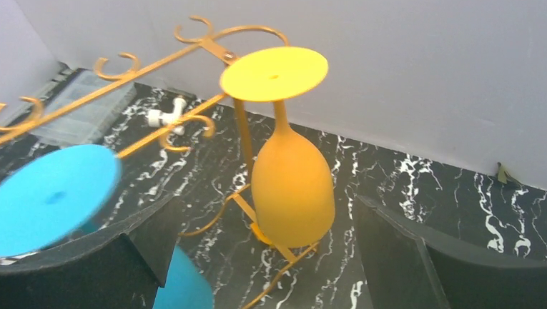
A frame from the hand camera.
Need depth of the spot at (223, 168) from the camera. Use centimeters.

Its depth is about 59.9 cm.

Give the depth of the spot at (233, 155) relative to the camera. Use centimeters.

Roughly 61.7 cm from the viewpoint.

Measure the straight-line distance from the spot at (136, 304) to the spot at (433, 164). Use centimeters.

approx 60.5 cm

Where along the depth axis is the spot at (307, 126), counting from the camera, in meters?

Its depth is about 0.662 m.

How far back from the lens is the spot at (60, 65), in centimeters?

It's about 86.9 cm away.

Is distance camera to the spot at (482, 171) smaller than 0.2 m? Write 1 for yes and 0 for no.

0

